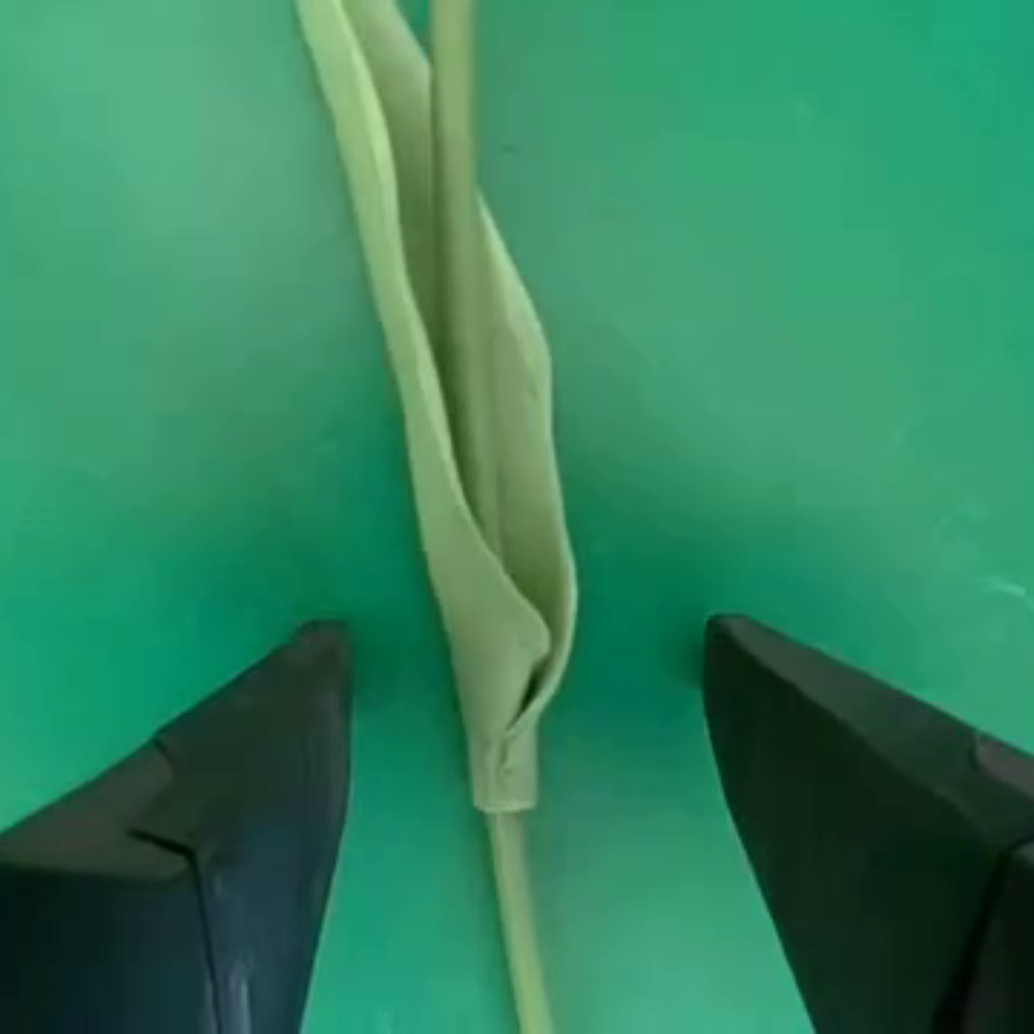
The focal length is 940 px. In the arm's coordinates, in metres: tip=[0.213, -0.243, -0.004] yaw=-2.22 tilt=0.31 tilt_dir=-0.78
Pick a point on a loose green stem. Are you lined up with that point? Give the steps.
Loose green stem: pixel (486, 518)
Where the gripper would land: (514, 668)
Gap right in the image ≈ -0.003 m
Gap up in the image ≈ 0.018 m
Image right, in the arm's axes = (cos(yaw), sin(yaw)) = (cos(-2.22), sin(-2.22)) = (-0.605, -0.797)
Image up, in the arm's axes = (-sin(yaw), cos(yaw)) = (0.797, -0.605)
Move = gap right * image right + gap up * image up = -0.003 * (-0.605, -0.797) + 0.018 * (0.797, -0.605) = (0.016, -0.008) m
New position = tip + move = (0.213, -0.243) + (0.016, -0.008) = (0.229, -0.251) m
Distance to move = sqrt(0.016^2 + (-0.008)^2) = 0.018 m
Lined up (within 0.02 m)? 0.018 < 0.02, so yes
